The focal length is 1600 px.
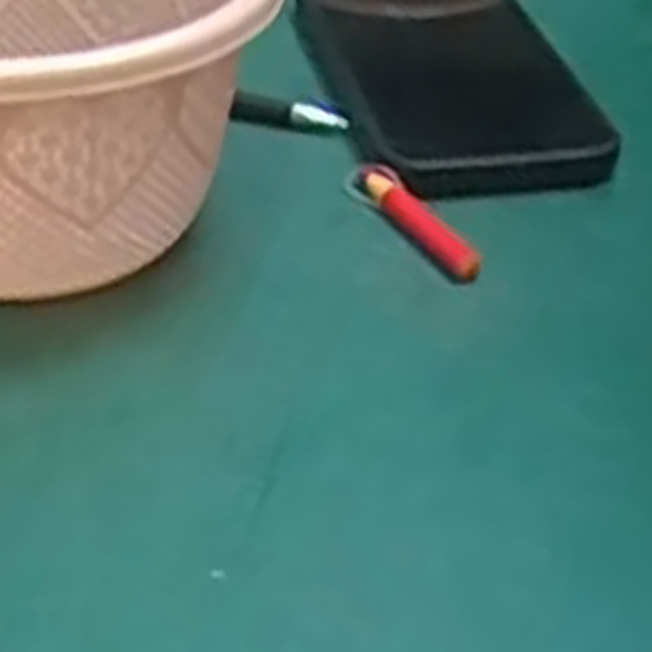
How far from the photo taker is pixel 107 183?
0.416 metres

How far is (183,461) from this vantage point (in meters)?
0.397

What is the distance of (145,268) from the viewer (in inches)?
17.69

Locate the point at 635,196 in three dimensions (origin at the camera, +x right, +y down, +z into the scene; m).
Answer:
(0.099, -0.042, 0.518)

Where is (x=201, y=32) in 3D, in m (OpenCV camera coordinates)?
(-0.032, -0.075, 0.406)

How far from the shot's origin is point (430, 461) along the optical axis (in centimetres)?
40.1

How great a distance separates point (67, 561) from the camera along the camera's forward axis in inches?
14.28

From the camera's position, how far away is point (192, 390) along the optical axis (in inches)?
16.52

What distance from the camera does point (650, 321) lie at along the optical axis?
46.1 centimetres

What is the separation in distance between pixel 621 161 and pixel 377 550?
0.664 ft

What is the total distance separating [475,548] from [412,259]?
4.72 inches

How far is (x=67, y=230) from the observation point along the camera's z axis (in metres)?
0.420

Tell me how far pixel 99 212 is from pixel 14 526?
91 millimetres

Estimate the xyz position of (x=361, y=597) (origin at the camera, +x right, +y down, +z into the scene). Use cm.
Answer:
(0.8, 6.1, 36.5)

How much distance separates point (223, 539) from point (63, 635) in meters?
0.047

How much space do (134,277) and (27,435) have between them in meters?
0.071

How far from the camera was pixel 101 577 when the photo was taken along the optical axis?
359mm
